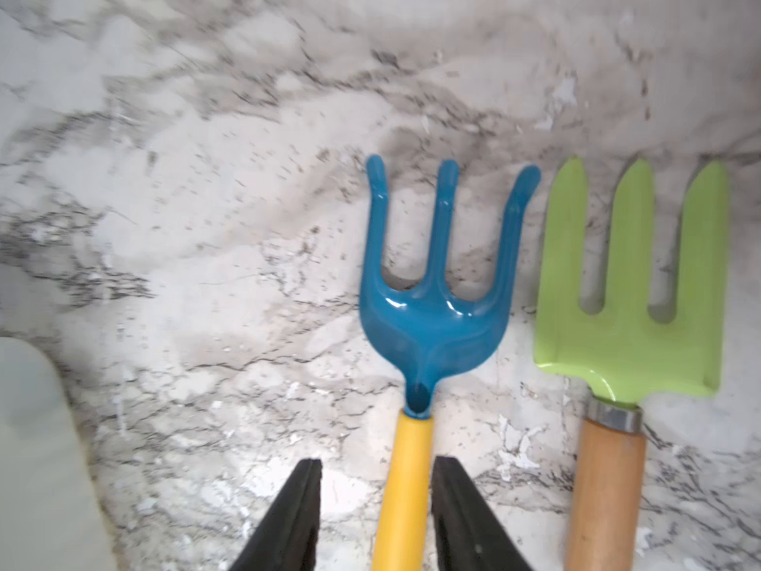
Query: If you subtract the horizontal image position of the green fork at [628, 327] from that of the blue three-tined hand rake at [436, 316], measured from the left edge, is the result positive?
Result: no
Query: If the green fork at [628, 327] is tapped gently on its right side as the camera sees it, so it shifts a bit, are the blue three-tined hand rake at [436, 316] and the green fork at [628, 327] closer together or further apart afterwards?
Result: closer together
